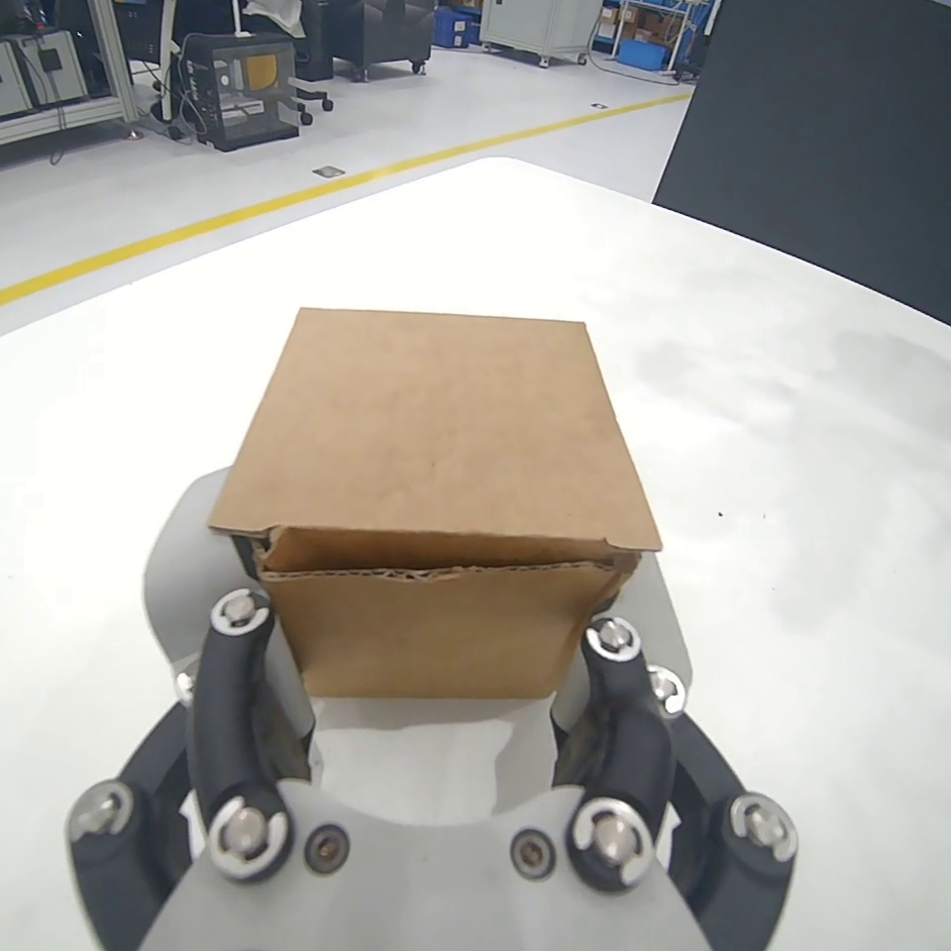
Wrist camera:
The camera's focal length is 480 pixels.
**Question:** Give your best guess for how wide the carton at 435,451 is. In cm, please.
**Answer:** 8.6 cm

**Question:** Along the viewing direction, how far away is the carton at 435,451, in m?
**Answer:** 0.105 m

